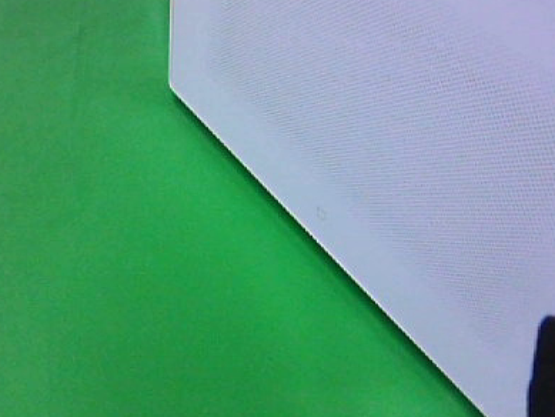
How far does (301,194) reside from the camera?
443 mm

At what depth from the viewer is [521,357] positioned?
34.7 cm

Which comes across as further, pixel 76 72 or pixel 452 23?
pixel 76 72

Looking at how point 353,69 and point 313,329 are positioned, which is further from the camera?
point 313,329

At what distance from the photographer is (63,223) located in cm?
45.4

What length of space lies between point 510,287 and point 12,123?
36.2 cm

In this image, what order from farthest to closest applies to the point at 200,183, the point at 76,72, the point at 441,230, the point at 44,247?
the point at 76,72 > the point at 200,183 > the point at 44,247 > the point at 441,230

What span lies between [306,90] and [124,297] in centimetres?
16.4

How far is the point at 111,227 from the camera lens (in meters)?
0.46

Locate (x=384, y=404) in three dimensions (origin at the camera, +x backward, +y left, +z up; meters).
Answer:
(-0.396, -0.059, -0.108)

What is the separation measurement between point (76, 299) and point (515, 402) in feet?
0.82

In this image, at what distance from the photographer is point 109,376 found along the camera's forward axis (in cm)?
39.0

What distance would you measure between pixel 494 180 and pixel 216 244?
0.655ft

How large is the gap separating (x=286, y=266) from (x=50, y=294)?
0.14 meters

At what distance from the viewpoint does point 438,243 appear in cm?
35.8

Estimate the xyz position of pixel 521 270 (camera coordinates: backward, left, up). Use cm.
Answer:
(-32.2, -10.9, -2.8)

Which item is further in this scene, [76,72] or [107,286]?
[76,72]

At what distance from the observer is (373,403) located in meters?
0.40

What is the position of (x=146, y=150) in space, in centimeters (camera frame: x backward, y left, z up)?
(-50.2, 9.4, 4.2)

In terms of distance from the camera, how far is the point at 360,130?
0.37 metres

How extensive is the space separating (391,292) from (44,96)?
0.30 metres

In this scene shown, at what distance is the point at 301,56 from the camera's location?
1.251 ft

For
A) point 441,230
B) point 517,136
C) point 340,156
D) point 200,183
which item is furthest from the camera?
point 200,183
